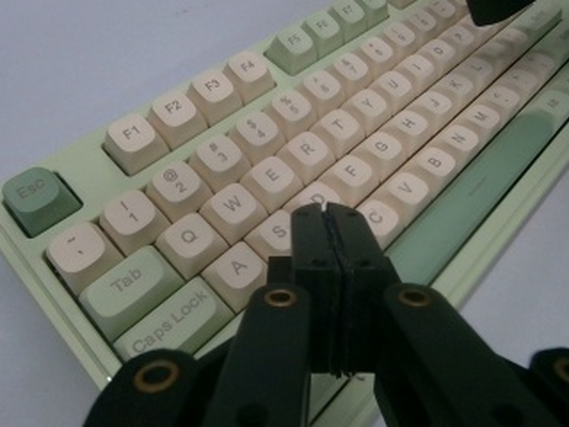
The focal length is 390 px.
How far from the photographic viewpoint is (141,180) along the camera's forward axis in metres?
0.14

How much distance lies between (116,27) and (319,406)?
0.24 metres

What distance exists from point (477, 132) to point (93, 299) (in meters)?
0.16

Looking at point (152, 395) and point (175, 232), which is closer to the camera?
point (152, 395)

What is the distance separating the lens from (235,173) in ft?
0.47

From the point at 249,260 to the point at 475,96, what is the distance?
13.7cm

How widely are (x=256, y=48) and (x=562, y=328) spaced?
6.89 inches

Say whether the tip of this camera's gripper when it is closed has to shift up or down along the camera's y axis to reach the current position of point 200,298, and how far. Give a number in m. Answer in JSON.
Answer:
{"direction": "down", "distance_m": 0.018}

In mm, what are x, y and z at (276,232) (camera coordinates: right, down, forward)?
(-3, 6, 131)

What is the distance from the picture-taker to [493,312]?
5.92 inches

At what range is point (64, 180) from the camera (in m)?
0.14

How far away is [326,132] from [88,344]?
0.11 metres

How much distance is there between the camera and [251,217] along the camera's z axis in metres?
0.13

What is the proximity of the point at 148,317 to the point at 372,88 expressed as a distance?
0.13 meters

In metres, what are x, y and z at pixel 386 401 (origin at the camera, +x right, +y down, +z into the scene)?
(0.018, 0.033, 0.068)

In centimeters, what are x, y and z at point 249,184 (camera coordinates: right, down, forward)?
(-1.3, -1.1, 14.1)

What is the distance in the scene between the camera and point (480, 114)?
16.9cm

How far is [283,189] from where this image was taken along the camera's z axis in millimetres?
141

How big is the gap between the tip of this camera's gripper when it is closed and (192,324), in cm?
4.4

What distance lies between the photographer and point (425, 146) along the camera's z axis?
162 millimetres

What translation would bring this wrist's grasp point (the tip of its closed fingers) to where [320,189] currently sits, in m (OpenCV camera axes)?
(0.004, -0.016, 0.028)

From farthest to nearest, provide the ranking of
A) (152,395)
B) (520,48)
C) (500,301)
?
(520,48) > (500,301) > (152,395)

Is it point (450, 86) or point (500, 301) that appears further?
point (450, 86)

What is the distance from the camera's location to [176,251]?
0.12 meters

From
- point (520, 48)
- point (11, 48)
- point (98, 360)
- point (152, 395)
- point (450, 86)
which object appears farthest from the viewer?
point (11, 48)

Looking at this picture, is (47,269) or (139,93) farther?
(139,93)

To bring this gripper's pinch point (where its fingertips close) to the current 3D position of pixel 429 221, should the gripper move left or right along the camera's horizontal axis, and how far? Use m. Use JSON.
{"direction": "right", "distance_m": 0.043}
